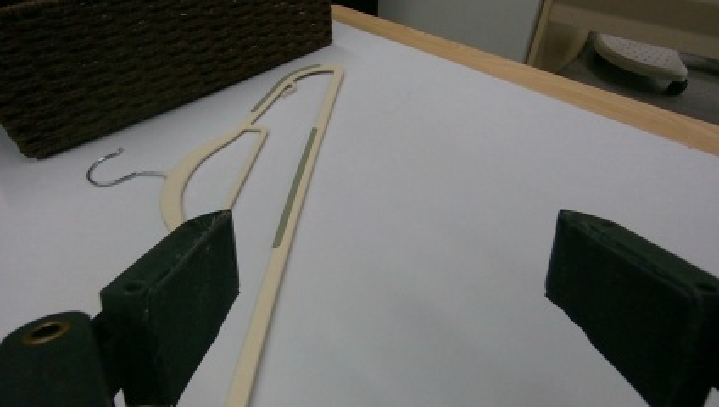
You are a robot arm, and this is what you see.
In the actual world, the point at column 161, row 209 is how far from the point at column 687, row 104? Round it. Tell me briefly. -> It's about 188cm.
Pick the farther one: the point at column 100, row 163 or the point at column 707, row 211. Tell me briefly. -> I think the point at column 100, row 163.
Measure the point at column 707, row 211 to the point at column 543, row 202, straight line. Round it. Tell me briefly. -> I'd say 12cm.
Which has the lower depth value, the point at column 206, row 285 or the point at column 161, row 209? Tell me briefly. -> Going with the point at column 206, row 285.
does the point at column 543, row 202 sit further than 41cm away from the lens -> No
